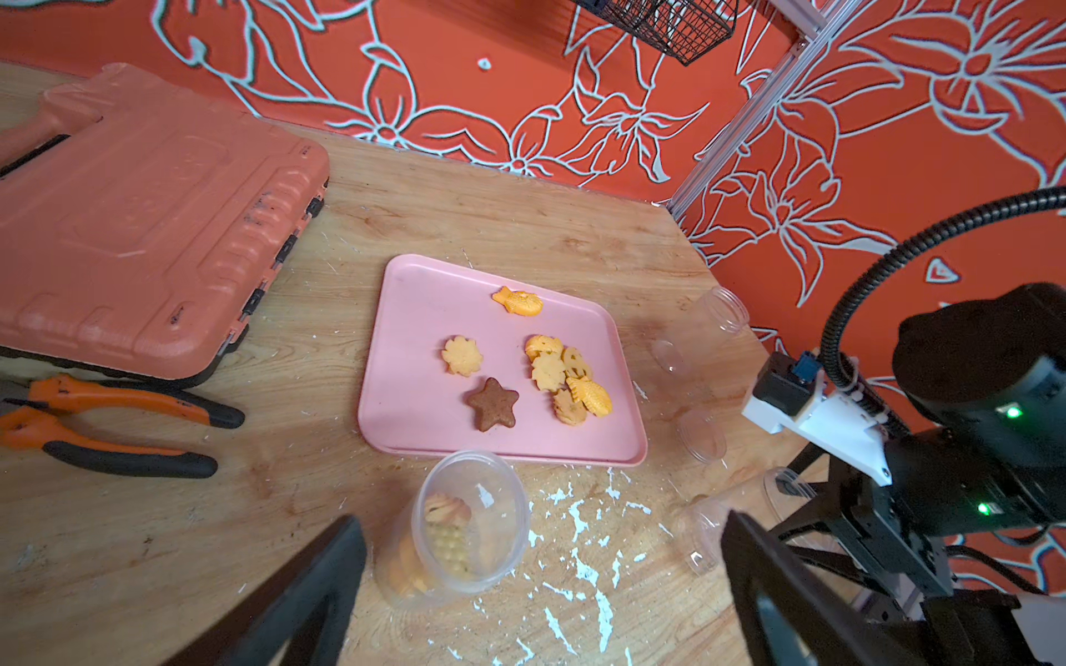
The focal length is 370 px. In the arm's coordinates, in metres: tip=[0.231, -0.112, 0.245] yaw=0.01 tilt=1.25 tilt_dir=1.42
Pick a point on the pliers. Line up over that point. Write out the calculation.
Pliers: pixel (109, 459)
Going straight down, the gripper lands at: (390, 627)
Gap right in the image ≈ -0.184 m
Gap up in the image ≈ 0.068 m
Image right, in the arm's axes = (cos(yaw), sin(yaw)) = (cos(0.01), sin(0.01)) = (1.000, 0.010)
Image up, in the arm's axes = (-sin(yaw), cos(yaw)) = (-0.010, 1.000)
Move = gap right * image right + gap up * image up = -0.184 * (1.000, 0.010) + 0.068 * (-0.010, 1.000) = (-0.185, 0.066) m
New position = tip + move = (0.231, -0.112) + (-0.185, 0.066) = (0.046, -0.046) m
Length of the move = sqrt((-0.185)^2 + 0.066^2) = 0.196 m
Lined up already (within 0.02 m)? 0.196 >= 0.02, so no
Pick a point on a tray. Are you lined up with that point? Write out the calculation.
Tray: pixel (435, 303)
Going straight down, the gripper lands at: (390, 627)
Gap right in the image ≈ -0.021 m (measured in the arm's xy plane; from this camera angle, the point appears right of the landing spot)
Gap up in the image ≈ 0.272 m
Image right, in the arm's axes = (cos(yaw), sin(yaw)) = (cos(0.01), sin(0.01)) = (1.000, 0.010)
Image up, in the arm's axes = (-sin(yaw), cos(yaw)) = (-0.010, 1.000)
Move = gap right * image right + gap up * image up = -0.021 * (1.000, 0.010) + 0.272 * (-0.010, 1.000) = (-0.024, 0.272) m
New position = tip + move = (0.231, -0.112) + (-0.024, 0.272) = (0.207, 0.160) m
Length of the move = sqrt((-0.024)^2 + 0.272^2) = 0.273 m
Lined up (within 0.02 m)? 0.273 >= 0.02, so no
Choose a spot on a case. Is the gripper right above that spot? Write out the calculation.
Case: pixel (161, 195)
Going straight down, the gripper lands at: (390, 627)
Gap right in the image ≈ -0.245 m
Gap up in the image ≈ 0.238 m
Image right, in the arm's axes = (cos(yaw), sin(yaw)) = (cos(0.01), sin(0.01)) = (1.000, 0.010)
Image up, in the arm's axes = (-sin(yaw), cos(yaw)) = (-0.010, 1.000)
Move = gap right * image right + gap up * image up = -0.245 * (1.000, 0.010) + 0.238 * (-0.010, 1.000) = (-0.247, 0.236) m
New position = tip + move = (0.231, -0.112) + (-0.247, 0.236) = (-0.016, 0.124) m
Length of the move = sqrt((-0.247)^2 + 0.236^2) = 0.342 m
Lined up (within 0.02 m)? 0.342 >= 0.02, so no
